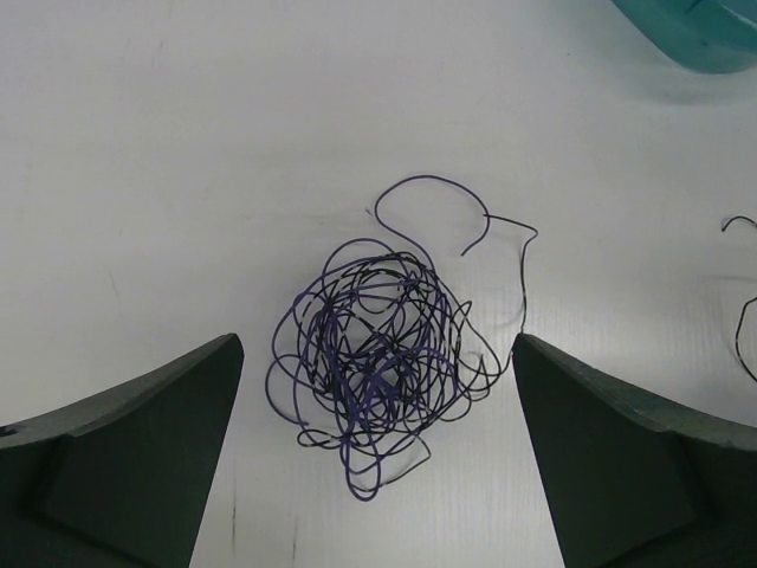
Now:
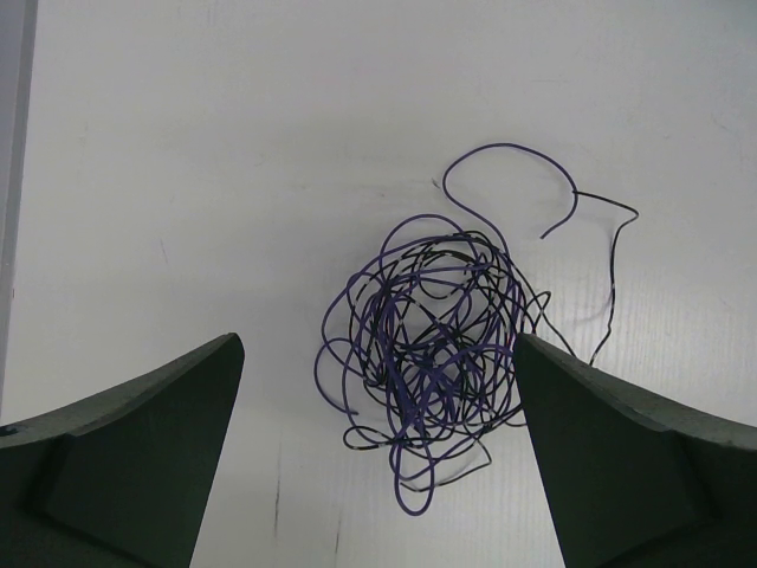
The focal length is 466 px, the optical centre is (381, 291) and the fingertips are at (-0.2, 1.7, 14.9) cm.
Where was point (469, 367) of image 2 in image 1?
[406, 371]
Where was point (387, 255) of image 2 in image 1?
[328, 275]
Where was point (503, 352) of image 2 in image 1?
[434, 355]
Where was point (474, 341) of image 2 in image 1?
[409, 348]
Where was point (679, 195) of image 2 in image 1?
[570, 216]
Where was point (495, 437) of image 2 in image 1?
[431, 432]
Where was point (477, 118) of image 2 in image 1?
[401, 154]
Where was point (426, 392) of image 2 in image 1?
[368, 395]
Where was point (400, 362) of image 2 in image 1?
[344, 371]
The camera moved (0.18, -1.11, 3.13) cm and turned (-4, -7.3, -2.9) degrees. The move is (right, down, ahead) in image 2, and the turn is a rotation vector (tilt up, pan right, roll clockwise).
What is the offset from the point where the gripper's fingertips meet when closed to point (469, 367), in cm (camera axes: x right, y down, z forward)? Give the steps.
Same point in image 1: (406, 371)
Lens distortion: small
Without the rotation = (406, 371) rotated by (4, 7.3, 2.9) degrees = (462, 341)
Shift in y = 341 - 367 = -26 px
Pixels from centre = 341 - 291 = 50 px
Depth = (focal length * move down - pixels from centre * move ahead) / shift = (466 * (-1.11) - 50 * 3.13) / (-26) = (-517.26 - 156.5) / (-26) = -673.76 / (-26) = 25.9 cm
Right of the camera = (x - centre x) * depth / focal length = (469 - 381) * 25.9 / 466 = 4.9 cm
Down from the camera = (y - centre y) * depth / focal length = (367 - 291) * 25.9 / 466 = 4.2 cm
Offset = (right, down, depth) - fingertips = (4.9, 4.2, 25.9) - (-0.2, 1.7, 14.9) = (5.1, 2.5, 11.0) cm
Would closing now pinch that exact spot? no
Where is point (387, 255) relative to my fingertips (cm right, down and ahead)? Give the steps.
Same point in image 1: (328, 275)
Lens distortion: small
Without the rotation = (328, 275) rotated by (4, 7.3, 2.9) degrees = (389, 241)
Shift in y = 241 - 255 = -14 px
Pixels from centre = 241 - 291 = -50 px
Depth = (focal length * move down - pixels from centre * move ahead) / shift = (466 * (-1.11) - (-50) * 3.13) / (-14) = (-517.26 - (-156.5)) / (-14) = -360.76 / (-14) = 25.8 cm
Right of the camera = (x - centre x) * depth / focal length = (387 - 381) * 25.8 / 466 = 0.3 cm
Down from the camera = (y - centre y) * depth / focal length = (255 - 291) * 25.8 / 466 = -2.0 cm
Offset = (right, down, depth) - fingertips = (0.3, -2.0, 25.8) - (-0.2, 1.7, 14.9) = (0.5, -3.7, 10.9) cm
Would closing now pinch that exact spot? no
